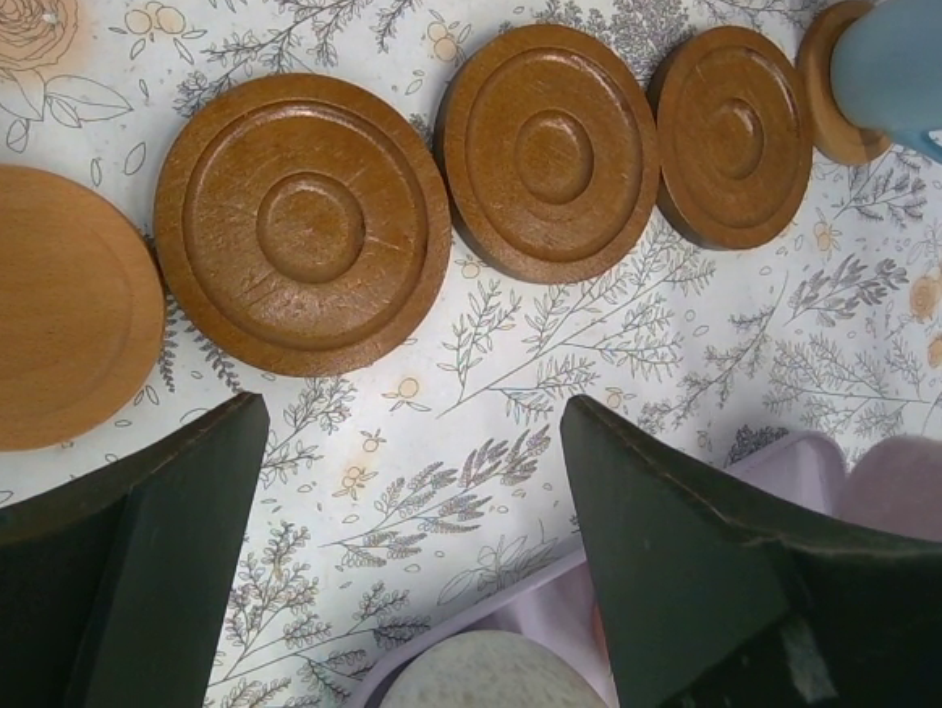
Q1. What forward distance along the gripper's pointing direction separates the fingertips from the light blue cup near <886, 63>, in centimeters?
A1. Around 21.7 centimeters to go.

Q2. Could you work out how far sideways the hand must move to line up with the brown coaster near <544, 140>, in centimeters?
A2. 5.4 centimeters to the right, approximately.

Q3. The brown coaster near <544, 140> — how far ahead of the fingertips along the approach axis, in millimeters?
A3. Looks like 153 millimeters.

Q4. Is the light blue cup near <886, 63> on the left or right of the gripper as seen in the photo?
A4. Going by the photo, right.

